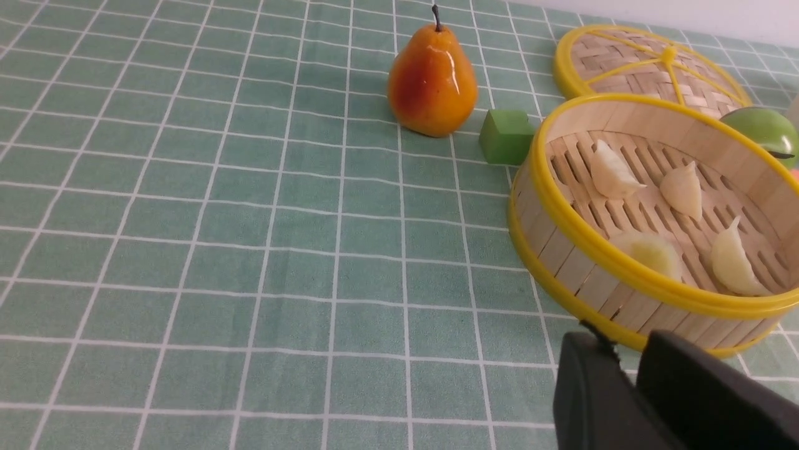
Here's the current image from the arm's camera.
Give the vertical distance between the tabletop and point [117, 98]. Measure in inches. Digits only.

0.0

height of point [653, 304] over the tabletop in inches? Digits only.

1.8

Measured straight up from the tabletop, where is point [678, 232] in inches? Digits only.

1.0

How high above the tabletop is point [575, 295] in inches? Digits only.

0.6

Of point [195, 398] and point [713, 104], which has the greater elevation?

point [713, 104]

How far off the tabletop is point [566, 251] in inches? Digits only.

1.6

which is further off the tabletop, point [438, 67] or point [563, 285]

point [438, 67]

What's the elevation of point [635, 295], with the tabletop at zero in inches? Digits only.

1.8

